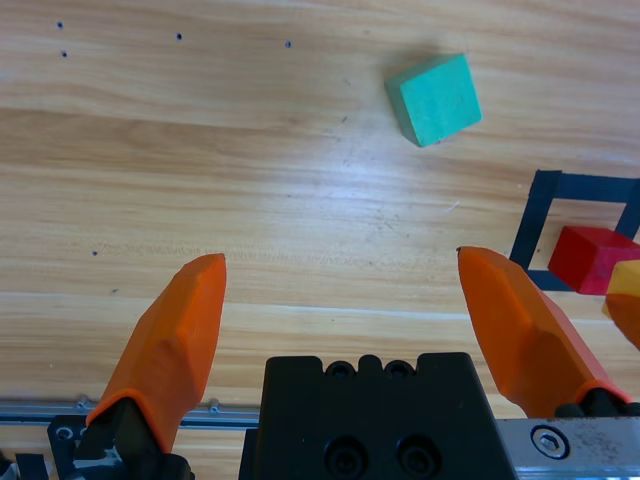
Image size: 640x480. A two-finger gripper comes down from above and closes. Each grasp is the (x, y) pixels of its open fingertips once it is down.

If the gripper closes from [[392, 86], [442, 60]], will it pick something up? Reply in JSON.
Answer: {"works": false, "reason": "too_narrow"}

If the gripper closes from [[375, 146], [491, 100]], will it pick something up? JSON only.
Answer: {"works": true}

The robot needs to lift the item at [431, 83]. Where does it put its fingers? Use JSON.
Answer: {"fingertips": [[404, 48], [451, 140]]}

